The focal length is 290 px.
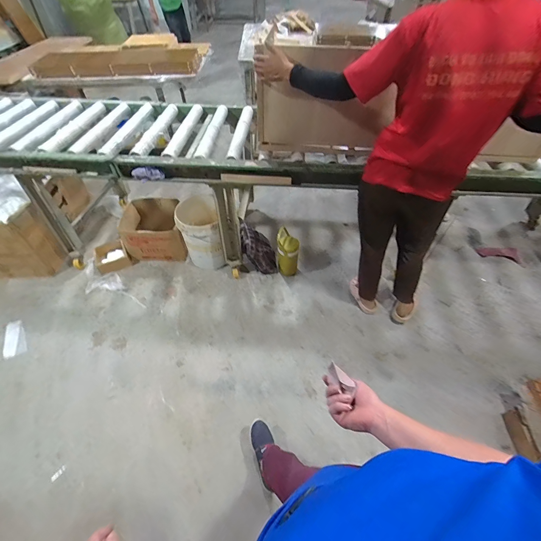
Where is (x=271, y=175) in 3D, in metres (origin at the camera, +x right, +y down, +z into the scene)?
(0.002, -0.408, 1.266)

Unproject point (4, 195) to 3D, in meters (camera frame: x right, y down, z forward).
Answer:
(-1.571, -0.444, 1.739)

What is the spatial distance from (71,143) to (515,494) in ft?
6.229

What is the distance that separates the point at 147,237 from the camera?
1704 millimetres

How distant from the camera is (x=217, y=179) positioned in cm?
134.6

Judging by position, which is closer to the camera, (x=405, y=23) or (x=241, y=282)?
(x=405, y=23)

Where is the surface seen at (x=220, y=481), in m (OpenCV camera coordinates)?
(-0.190, 0.806, 1.127)

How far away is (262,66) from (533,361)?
70.07 inches

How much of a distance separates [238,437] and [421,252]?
1161mm

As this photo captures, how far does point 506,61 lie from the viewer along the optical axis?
0.672 m

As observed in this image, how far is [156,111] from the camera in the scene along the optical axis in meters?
1.700

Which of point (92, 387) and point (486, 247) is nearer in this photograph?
point (92, 387)

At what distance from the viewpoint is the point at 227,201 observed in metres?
1.461

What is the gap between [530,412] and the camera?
1181 mm

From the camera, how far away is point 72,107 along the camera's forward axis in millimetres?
1616

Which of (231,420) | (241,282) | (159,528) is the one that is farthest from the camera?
(241,282)

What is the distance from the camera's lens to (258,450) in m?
1.124

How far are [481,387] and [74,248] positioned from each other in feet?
7.541

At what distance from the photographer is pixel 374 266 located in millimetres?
1421

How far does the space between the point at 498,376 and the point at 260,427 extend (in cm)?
113.1

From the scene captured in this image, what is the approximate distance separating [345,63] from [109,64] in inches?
69.72

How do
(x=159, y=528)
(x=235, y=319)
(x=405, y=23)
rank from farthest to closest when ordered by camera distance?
(x=235, y=319), (x=159, y=528), (x=405, y=23)

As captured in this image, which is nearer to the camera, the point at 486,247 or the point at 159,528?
the point at 159,528
